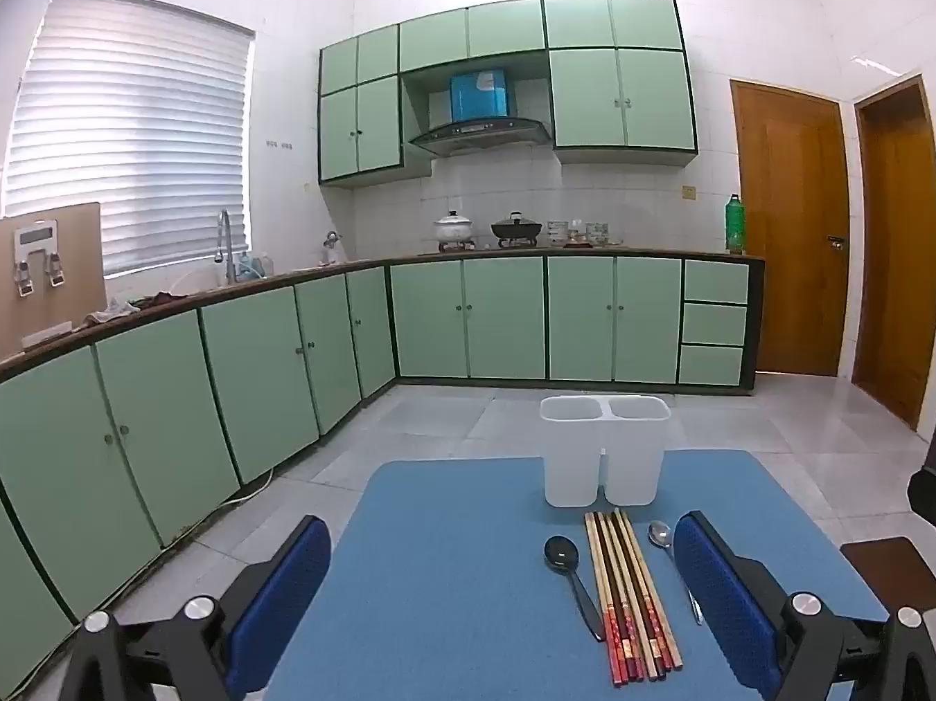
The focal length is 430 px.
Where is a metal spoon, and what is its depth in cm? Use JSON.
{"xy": [658, 530], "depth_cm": 43.7}
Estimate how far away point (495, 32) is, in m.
1.78
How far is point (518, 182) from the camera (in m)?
2.50
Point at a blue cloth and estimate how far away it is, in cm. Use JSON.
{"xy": [442, 677], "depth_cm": 28.5}
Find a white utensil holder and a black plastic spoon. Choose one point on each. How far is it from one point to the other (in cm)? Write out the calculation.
White utensil holder: pixel (585, 427), depth ≈ 46.0 cm
Black plastic spoon: pixel (562, 556), depth ≈ 40.6 cm
Gap in the image plane ≈ 13.1 cm
Depth gap = 46.0 - 40.6 = 5.4 cm
Distance = sqrt(gap in the image plane^2 + depth gap^2) = sqrt(13.1^2 + 5.4^2) = 14.2 cm
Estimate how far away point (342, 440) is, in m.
1.86
